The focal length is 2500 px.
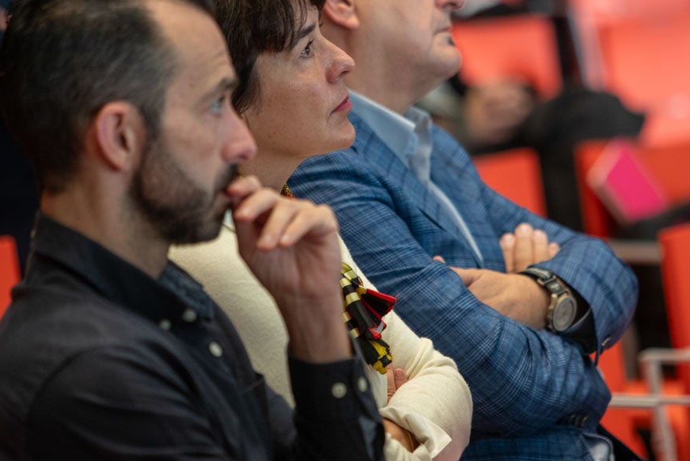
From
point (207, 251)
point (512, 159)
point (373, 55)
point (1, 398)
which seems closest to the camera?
point (1, 398)

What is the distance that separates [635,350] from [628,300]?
6.63 ft

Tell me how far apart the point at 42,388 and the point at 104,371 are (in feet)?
0.22

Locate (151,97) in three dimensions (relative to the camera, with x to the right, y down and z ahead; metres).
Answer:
(-0.22, -0.15, 2.84)

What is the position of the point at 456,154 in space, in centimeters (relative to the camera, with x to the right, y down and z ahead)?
(22, -15, 494)

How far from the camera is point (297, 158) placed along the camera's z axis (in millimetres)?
3773

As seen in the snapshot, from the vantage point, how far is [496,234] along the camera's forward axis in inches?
191

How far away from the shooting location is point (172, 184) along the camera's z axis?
2.85 m

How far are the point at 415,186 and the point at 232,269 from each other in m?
0.94

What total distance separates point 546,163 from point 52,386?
5188 millimetres

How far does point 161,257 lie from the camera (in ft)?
9.66

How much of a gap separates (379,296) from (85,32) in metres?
0.82

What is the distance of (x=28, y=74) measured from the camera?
9.27ft

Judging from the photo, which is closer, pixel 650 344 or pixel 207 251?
pixel 207 251

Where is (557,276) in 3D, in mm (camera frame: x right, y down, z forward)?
(360, 77, 4230)

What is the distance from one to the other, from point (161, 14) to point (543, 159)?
4949mm

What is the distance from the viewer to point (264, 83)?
369 cm

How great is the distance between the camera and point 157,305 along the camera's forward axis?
2.90 m

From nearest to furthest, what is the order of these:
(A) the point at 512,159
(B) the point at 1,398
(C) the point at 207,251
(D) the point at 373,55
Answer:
(B) the point at 1,398, (C) the point at 207,251, (D) the point at 373,55, (A) the point at 512,159

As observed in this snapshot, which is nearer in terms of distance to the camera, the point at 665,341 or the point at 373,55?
the point at 373,55

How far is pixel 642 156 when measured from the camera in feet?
22.3

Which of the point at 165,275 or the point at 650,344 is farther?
the point at 650,344

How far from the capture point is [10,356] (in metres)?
2.73
